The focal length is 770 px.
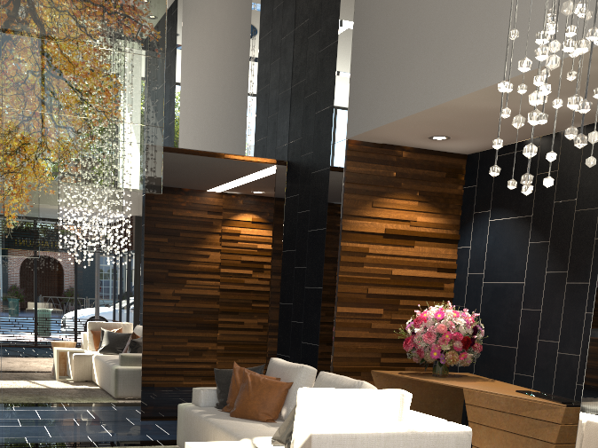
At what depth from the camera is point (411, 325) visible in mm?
6822

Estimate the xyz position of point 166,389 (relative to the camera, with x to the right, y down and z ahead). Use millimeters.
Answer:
(-1863, 2263, 10562)

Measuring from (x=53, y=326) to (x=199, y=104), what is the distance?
2.68 metres

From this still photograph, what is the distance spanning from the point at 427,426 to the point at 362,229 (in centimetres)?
334

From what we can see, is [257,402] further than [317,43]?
No

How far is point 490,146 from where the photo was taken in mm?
7527

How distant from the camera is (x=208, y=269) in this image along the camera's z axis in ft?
37.0

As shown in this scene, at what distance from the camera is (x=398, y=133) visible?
281 inches

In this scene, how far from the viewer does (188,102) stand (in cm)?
830

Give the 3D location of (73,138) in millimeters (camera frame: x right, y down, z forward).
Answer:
(-1929, -703, 6896)

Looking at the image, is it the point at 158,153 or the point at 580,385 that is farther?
the point at 158,153

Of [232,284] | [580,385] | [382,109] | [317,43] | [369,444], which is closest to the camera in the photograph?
[369,444]

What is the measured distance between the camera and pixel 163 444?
663cm

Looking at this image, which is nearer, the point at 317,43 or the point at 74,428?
the point at 74,428

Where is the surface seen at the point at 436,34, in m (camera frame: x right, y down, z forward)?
(0.99, -1.31, 6.25)

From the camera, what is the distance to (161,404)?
916 cm

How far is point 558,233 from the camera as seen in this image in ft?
21.7

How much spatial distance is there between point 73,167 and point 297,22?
3.07 meters

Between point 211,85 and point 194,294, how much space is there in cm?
367

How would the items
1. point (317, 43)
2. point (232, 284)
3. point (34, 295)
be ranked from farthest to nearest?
point (232, 284) > point (317, 43) > point (34, 295)

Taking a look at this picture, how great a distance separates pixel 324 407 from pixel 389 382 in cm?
301

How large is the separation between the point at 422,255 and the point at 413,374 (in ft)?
4.41

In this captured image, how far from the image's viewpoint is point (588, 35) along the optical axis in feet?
7.61
